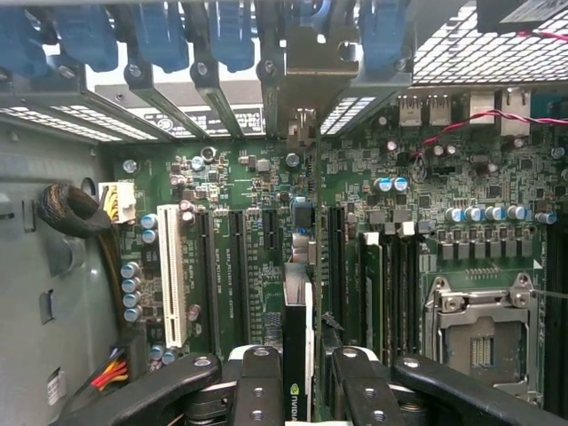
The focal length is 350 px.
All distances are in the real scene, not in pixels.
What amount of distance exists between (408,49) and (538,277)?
7.86 inches

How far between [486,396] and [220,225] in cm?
16.6

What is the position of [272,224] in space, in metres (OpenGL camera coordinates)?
(-0.007, -0.005, -0.217)

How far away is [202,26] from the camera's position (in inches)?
3.79

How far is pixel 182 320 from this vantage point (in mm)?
214

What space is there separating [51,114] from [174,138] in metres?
0.078

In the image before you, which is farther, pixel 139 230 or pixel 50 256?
pixel 139 230

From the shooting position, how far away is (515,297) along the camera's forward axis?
0.225 m

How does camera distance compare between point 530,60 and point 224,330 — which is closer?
point 530,60

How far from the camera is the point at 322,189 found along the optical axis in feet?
0.721

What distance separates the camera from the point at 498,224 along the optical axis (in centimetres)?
22.4

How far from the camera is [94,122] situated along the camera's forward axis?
0.489 ft

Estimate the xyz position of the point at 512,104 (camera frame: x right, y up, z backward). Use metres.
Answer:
(0.126, 0.062, -0.190)

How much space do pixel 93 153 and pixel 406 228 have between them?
188 mm

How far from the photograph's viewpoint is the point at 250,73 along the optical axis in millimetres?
107

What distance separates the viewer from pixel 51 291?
163 mm

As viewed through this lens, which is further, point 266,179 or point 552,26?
point 266,179

